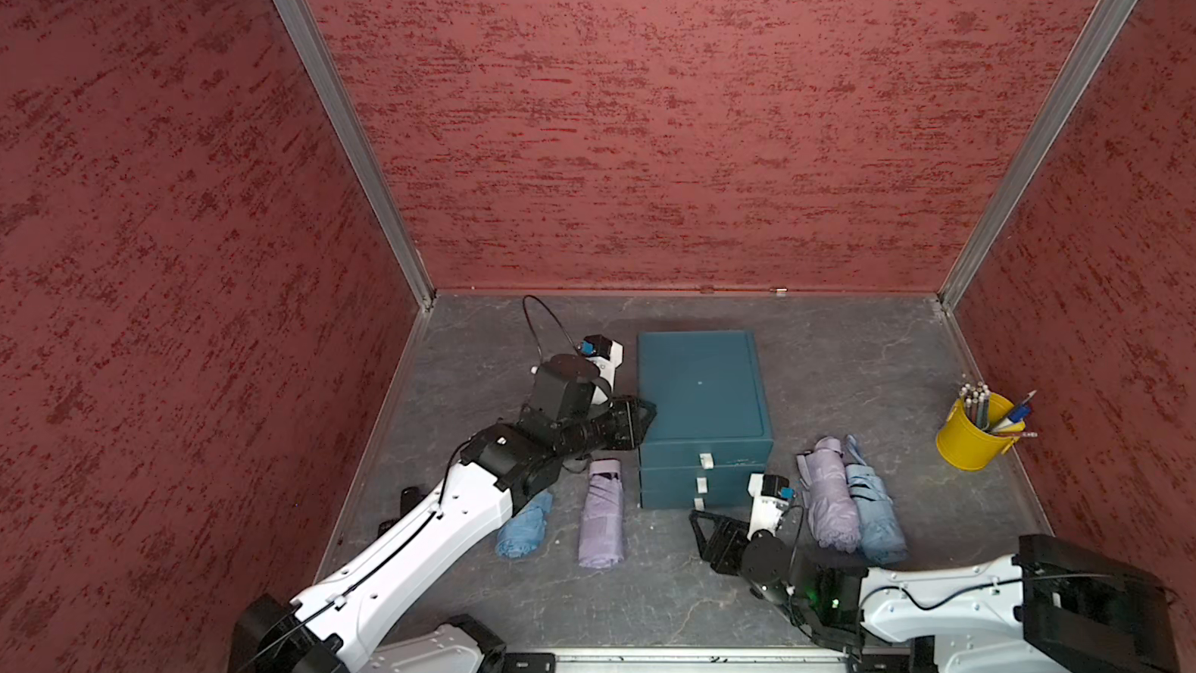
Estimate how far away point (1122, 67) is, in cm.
80.7
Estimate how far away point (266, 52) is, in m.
0.774
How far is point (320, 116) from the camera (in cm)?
90.7
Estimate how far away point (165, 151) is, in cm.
61.4
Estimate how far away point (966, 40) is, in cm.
85.0
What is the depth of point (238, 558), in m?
0.727
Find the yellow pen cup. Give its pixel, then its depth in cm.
(963, 445), 92.7 cm
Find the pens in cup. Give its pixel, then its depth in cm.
(975, 395), 85.7 cm
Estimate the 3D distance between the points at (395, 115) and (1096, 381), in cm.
123.4
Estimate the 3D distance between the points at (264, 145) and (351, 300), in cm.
29.2
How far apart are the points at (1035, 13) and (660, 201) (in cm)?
65.8
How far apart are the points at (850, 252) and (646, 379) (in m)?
0.619
